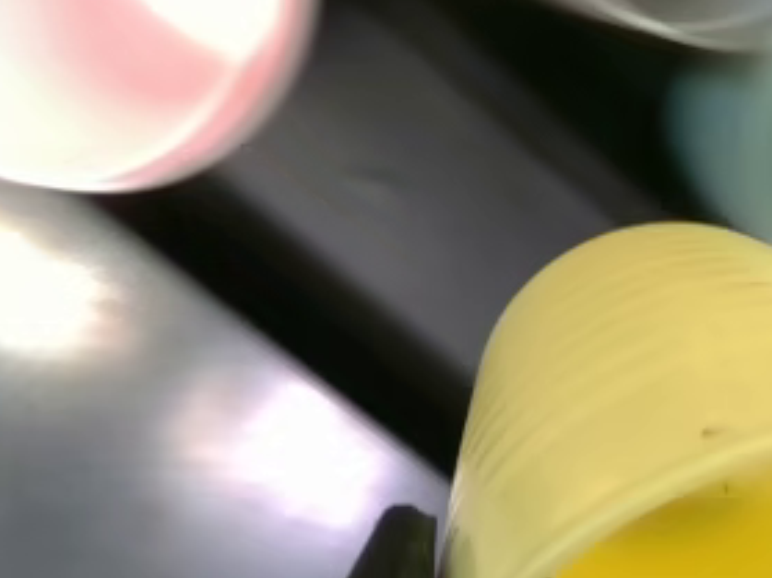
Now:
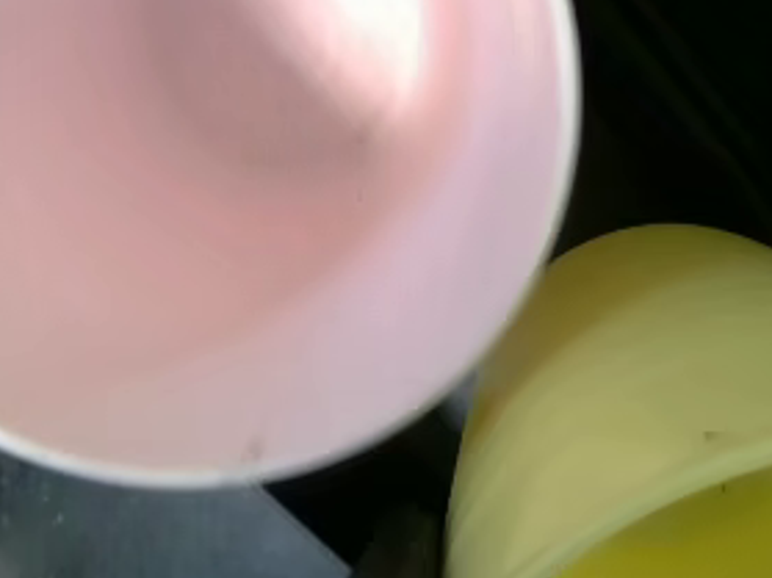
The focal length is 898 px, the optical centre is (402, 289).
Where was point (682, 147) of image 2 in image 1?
[425, 33]
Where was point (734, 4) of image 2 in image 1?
out of view
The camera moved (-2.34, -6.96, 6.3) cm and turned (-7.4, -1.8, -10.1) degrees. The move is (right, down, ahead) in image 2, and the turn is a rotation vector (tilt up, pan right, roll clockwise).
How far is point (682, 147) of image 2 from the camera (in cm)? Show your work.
Match in image 1: (425, 33)
Lens distortion: small
Corrected for the turn = (425, 33) rotated by (7.4, 1.8, 10.1) degrees = (512, -87)
Disparity in y = -87 - 147 = -234 px
Pixels from centre = -87 - 289 = -376 px
Depth = (focal length * move down - pixels from centre * move ahead) / disparity = (898 * (-6.96) - (-376) * 6.3) / (-234) = (-6250.08 - (-2368.8)) / (-234) = -3881.28 / (-234) = 16.6 cm
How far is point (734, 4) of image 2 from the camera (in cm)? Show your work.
Match in image 1: out of view, so can't triangulate
Estimated depth ≈ 15.5 cm
